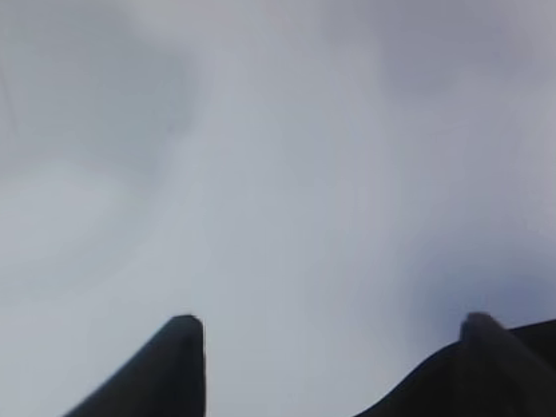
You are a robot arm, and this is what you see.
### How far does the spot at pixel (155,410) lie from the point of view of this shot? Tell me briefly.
Approximately 9.1 cm.

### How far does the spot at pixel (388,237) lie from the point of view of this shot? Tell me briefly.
Approximately 26.4 cm.

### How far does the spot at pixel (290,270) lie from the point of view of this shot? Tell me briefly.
Approximately 26.1 cm.

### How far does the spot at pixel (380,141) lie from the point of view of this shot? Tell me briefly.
Approximately 25.5 cm.

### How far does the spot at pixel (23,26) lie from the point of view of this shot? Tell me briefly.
Approximately 22.9 cm.

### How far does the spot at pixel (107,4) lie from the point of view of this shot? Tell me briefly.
Approximately 23.0 cm.

